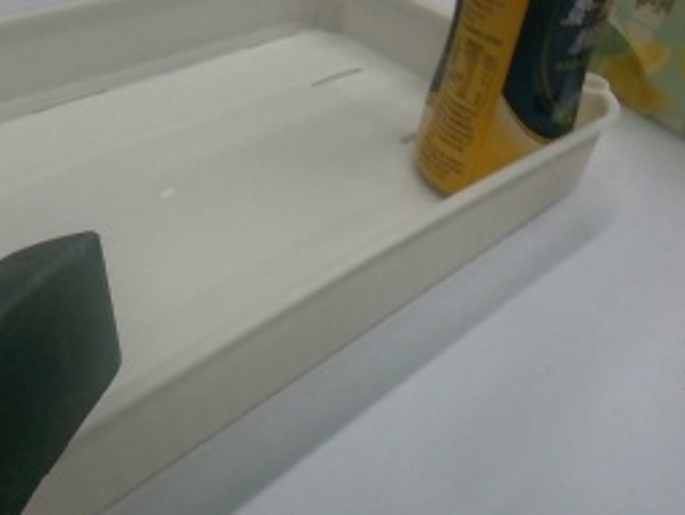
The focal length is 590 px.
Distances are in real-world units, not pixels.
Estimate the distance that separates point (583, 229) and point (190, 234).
15.5 centimeters
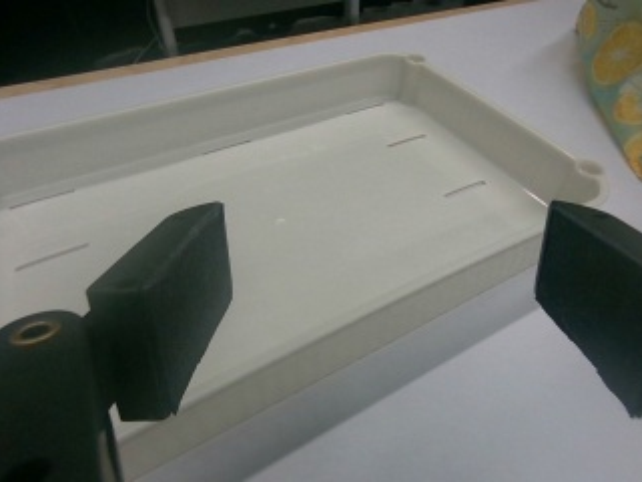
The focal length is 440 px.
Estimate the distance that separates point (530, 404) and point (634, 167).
21.4 centimeters
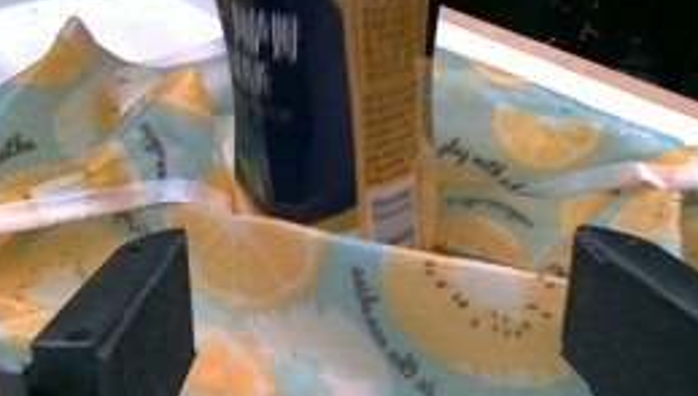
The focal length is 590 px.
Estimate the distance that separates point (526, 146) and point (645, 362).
12.6 centimeters
